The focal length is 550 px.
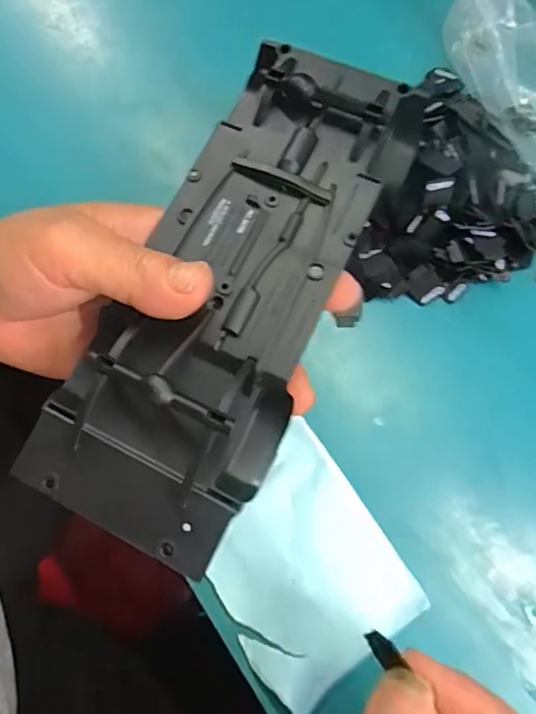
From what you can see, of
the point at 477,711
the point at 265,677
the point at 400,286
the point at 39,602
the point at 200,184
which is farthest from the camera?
the point at 39,602

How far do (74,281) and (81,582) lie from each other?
0.365m

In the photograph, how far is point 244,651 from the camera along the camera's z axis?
0.231 meters

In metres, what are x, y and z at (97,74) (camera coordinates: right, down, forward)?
(-0.168, -0.278, 0.510)

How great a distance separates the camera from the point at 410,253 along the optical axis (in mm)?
258

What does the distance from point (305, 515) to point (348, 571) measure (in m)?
0.027

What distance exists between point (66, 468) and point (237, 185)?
11.7 cm

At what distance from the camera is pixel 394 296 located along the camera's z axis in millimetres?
266

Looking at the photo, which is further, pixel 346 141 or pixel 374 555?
pixel 374 555

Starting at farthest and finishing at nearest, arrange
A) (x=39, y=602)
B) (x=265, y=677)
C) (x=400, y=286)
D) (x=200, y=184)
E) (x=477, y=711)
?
(x=39, y=602) → (x=400, y=286) → (x=265, y=677) → (x=200, y=184) → (x=477, y=711)

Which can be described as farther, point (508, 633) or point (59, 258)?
point (508, 633)

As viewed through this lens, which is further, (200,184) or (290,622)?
(290,622)

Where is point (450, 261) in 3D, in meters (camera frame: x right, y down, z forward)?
(0.080, -0.043, 0.252)

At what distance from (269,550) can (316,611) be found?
2.9 cm

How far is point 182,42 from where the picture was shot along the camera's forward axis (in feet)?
1.560

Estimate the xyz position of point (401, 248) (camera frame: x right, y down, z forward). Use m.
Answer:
(0.060, -0.050, 0.255)

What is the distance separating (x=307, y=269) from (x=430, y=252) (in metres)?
0.088

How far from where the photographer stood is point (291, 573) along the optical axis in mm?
237

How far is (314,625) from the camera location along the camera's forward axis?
0.234 meters

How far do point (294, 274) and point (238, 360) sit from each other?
1.45 inches

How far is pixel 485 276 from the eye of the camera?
0.270m

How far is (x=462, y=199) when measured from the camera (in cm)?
25.3

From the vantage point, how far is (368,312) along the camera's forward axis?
265mm
